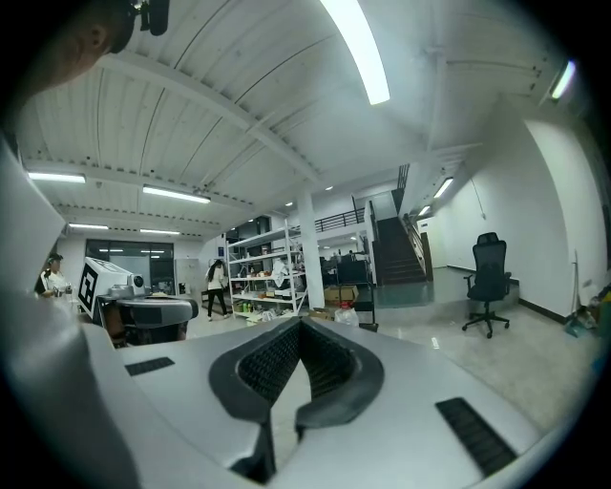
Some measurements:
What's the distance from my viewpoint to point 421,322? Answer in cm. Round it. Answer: 174 cm
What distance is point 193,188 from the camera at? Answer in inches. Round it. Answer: 94 in
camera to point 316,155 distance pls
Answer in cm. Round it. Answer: 212 cm
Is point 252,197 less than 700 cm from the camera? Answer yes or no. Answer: Yes
